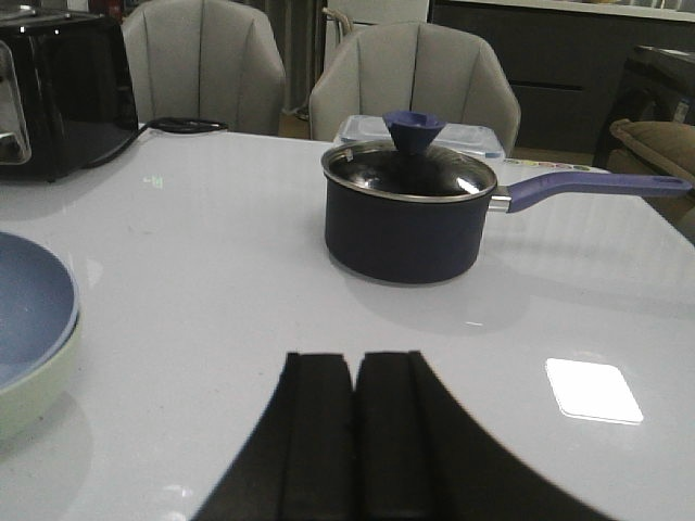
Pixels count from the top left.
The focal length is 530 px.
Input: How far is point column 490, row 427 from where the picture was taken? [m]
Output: Roughly 0.350 m from the viewpoint.
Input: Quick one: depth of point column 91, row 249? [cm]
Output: Looks like 52.4 cm.
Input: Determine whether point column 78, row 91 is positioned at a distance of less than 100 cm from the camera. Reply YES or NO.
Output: YES
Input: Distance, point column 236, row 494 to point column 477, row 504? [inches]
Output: Roughly 1.3 in in a straight line.
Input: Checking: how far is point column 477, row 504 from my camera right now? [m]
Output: That's 0.070 m.
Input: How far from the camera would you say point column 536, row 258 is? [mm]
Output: Roughly 570 mm from the viewpoint.
